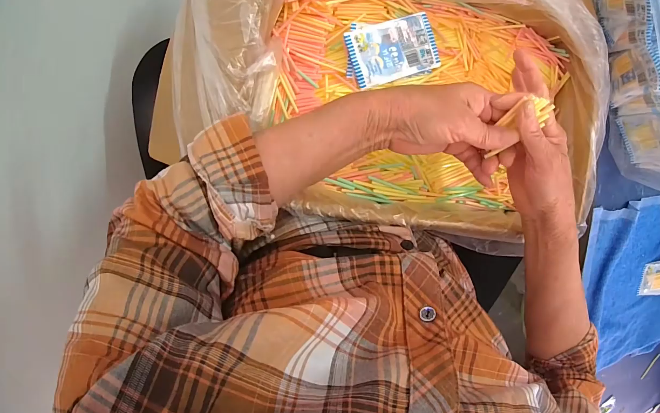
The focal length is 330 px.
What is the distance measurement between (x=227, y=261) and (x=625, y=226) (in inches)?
19.87

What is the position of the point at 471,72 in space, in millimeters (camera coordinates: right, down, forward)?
(170, -169, 365)

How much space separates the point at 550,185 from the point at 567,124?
0.172 m

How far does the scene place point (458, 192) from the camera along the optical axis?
14.63 inches

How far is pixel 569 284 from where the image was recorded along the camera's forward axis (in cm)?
26.1

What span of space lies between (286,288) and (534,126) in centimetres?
22.8

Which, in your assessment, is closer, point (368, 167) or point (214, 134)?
point (214, 134)

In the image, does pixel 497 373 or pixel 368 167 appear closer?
pixel 497 373

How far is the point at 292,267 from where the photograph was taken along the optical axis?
0.230 m

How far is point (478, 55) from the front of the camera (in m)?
0.357

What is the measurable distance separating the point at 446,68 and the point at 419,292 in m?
0.271

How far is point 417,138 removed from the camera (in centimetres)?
24.8

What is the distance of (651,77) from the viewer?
0.214 metres

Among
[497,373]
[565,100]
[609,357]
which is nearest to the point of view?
[497,373]

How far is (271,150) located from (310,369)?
0.153m

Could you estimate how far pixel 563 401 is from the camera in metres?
0.216

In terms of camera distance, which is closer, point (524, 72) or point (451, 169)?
point (524, 72)

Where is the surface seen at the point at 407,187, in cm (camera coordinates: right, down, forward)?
(8.6, -2.1, 36.2)

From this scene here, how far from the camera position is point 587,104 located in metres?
0.292

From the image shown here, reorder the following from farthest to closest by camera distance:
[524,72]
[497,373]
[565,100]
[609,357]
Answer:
[609,357]
[565,100]
[524,72]
[497,373]

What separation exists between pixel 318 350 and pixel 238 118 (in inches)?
6.89

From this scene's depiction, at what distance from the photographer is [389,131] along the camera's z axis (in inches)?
10.05

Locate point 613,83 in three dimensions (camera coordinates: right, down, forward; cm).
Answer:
(34.7, -15.5, 28.1)
